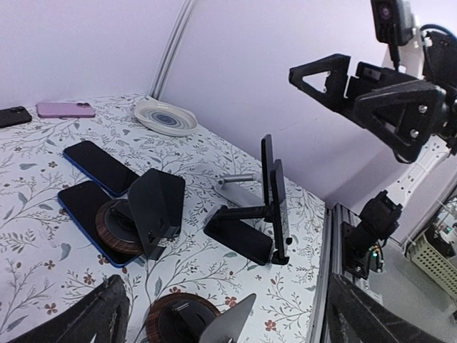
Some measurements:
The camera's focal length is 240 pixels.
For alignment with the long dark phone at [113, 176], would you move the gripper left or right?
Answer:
left
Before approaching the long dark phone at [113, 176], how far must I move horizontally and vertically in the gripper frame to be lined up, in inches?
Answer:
left by 7.4in; down by 3.4in
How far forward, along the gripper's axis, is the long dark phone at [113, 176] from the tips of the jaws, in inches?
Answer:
10.6in
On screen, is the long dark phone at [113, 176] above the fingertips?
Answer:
yes
